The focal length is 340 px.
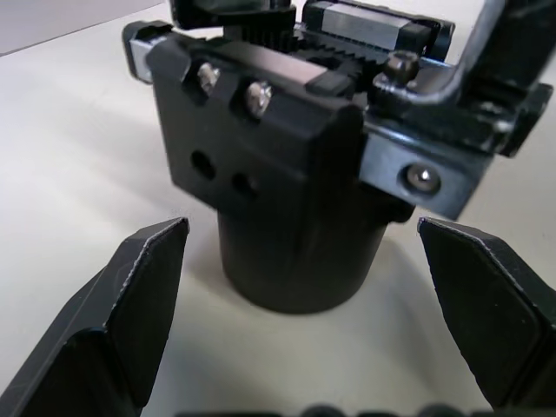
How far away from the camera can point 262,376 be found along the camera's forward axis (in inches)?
3.31

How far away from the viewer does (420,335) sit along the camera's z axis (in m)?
0.09

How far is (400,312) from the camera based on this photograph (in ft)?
0.32

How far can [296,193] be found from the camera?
55 millimetres

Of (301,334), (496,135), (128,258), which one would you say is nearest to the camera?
(496,135)

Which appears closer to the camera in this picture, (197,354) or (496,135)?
(496,135)

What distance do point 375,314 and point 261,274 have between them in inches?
1.50

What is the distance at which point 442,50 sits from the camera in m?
0.07

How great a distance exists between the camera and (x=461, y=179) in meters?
0.05

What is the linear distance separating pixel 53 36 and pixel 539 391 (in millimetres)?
311

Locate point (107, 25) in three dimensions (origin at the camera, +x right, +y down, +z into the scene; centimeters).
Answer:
(-13.1, -13.8, 25.6)

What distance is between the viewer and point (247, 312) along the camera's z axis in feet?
0.32

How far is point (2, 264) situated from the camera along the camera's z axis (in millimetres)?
103

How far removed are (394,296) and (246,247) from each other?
53 mm

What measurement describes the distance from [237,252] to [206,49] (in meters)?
0.04

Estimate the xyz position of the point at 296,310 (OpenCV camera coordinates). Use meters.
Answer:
(0.005, 0.028, 0.093)

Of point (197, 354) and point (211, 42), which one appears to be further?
point (197, 354)

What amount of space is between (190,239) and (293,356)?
0.05 metres

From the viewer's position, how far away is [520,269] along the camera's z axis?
65mm

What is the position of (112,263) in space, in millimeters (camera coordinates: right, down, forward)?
(-34, 11, 68)

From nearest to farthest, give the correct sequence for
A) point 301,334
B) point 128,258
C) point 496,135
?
1. point 496,135
2. point 128,258
3. point 301,334

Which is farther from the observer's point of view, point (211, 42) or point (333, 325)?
point (333, 325)
